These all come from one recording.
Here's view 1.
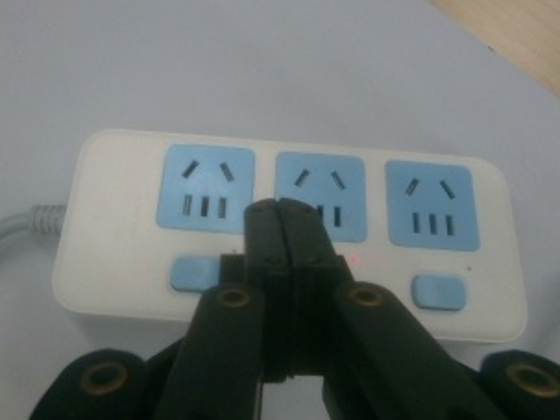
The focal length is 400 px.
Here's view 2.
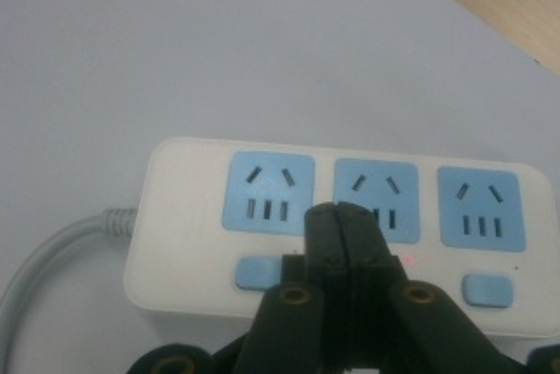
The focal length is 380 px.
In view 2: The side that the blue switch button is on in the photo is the right.
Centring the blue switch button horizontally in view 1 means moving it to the left.
